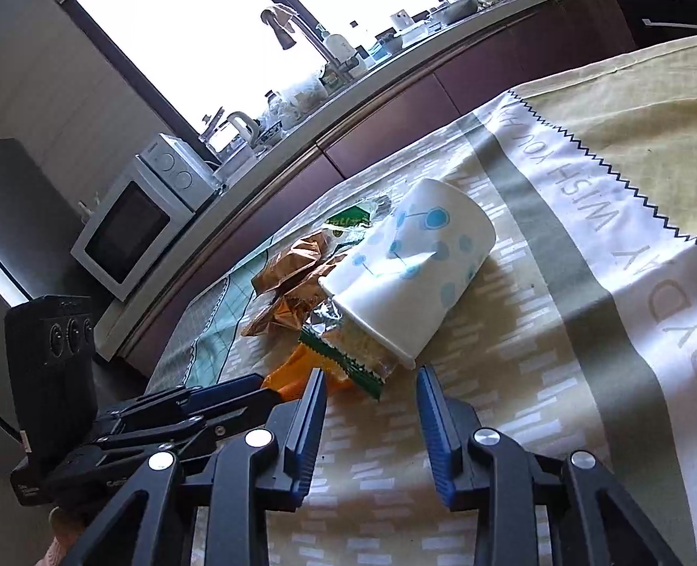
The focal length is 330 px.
How far into the scene is the microwave at (136,221), counting from the camera? Round it. Answer: 78 centimetres.
hey which is further back, the point at (567,466) or the point at (460,527) Answer: The point at (460,527).
Tell me which of the point at (561,454) and the point at (272,280) sits nearer to the lens. Answer: The point at (561,454).
Is the point at (289,479) nearer the camera than the point at (481,103) is? Answer: Yes.
Distance of the point at (258,209) from the lens? Round it. Answer: 69 centimetres.
Estimate, in the real 3D scene, the distance from the microwave at (136,221) to the point at (460,527). Round it. Answer: 98 centimetres.
distance the point at (567,466) and the point at (289,479)
Round it. Answer: 7 centimetres.
